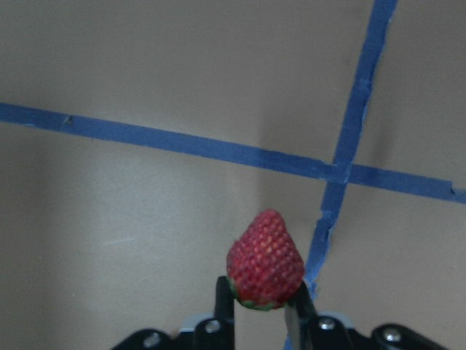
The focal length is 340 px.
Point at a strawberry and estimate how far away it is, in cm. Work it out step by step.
Position in the image: (264, 262)
Endpoints: (246, 230), (282, 306)
Size in pixels = √((282 - 246)² + (306 - 230)²) = 84 px
Actual size ≈ 3.2 cm
Distance from the camera = focal length × actual size / size in pixels = 340 × 3.2 / 84 = 13.0 cm
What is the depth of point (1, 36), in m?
0.16
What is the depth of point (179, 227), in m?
0.18
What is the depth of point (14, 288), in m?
0.20
